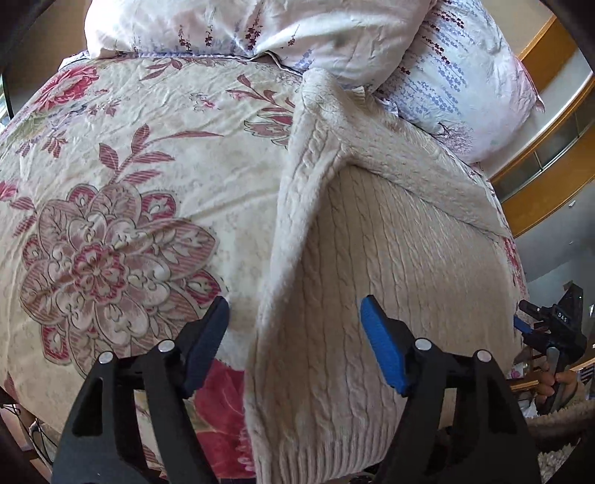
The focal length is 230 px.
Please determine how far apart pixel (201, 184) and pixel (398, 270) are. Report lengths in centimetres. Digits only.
16.5
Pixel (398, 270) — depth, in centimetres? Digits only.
17.5
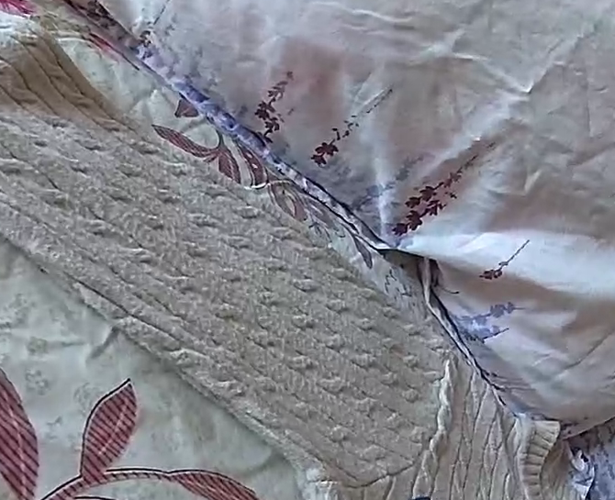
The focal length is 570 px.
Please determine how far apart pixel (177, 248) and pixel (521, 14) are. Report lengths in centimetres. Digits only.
20.8
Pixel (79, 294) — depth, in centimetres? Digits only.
18.6
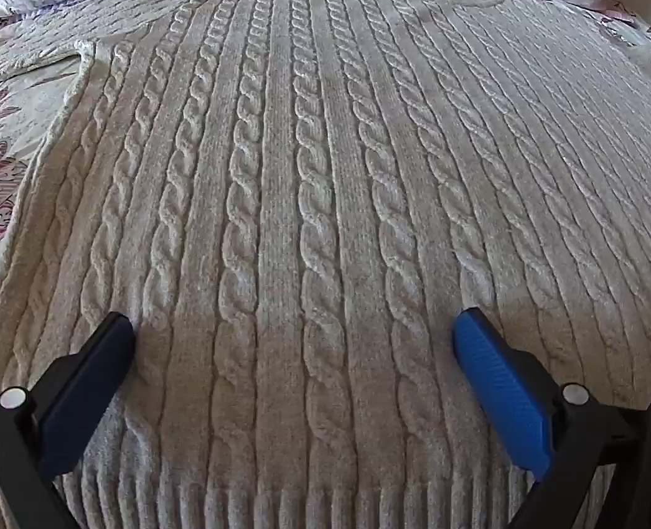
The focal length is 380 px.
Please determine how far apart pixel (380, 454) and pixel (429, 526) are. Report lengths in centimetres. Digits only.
2.7
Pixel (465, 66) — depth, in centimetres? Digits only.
20.6
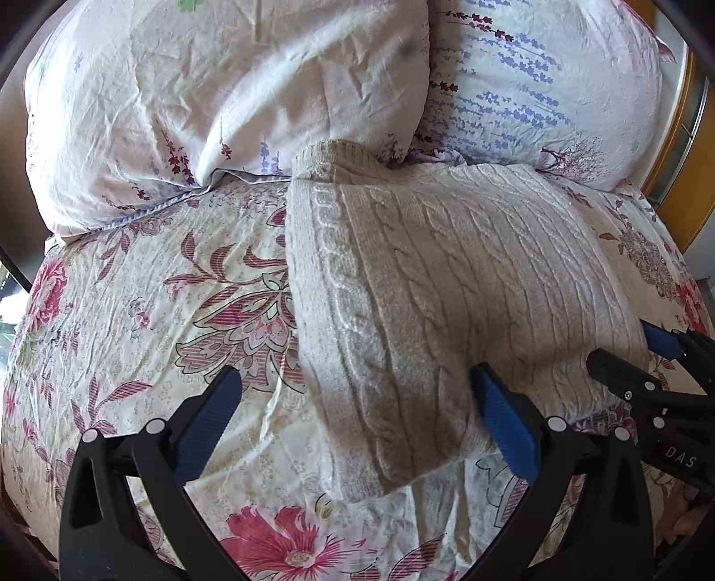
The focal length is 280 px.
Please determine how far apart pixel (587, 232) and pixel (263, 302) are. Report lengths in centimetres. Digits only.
24.2
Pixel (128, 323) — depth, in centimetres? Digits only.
16.8
